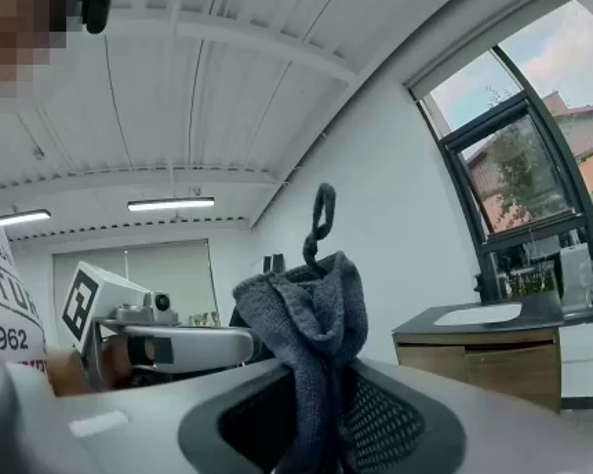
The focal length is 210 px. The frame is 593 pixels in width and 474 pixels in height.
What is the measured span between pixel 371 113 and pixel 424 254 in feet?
4.494

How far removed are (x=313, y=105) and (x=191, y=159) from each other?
1.626 m

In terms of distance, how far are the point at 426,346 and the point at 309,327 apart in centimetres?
106.4

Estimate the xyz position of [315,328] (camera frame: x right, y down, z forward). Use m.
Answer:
(0.008, 0.042, 0.090)

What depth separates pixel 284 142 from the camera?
2591 millimetres

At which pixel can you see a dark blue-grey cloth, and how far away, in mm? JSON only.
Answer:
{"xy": [304, 309], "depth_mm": 95}

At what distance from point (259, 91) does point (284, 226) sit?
2042mm

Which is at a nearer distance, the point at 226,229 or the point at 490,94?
the point at 490,94

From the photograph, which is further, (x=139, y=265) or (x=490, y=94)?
(x=139, y=265)

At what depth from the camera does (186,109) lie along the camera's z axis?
5.954 feet

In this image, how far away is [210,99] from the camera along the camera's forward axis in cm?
177.3

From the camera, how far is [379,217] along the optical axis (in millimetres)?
1728

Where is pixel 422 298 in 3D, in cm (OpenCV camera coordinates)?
(94.8, 46.0, 134.9)

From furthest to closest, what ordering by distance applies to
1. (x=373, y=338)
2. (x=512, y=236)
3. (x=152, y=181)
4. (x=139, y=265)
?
(x=139, y=265)
(x=152, y=181)
(x=373, y=338)
(x=512, y=236)

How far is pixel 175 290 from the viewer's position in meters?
3.804

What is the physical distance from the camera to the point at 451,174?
1.314 meters

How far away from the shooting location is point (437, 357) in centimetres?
74.6

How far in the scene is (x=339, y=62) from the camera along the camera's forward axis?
1.534 metres
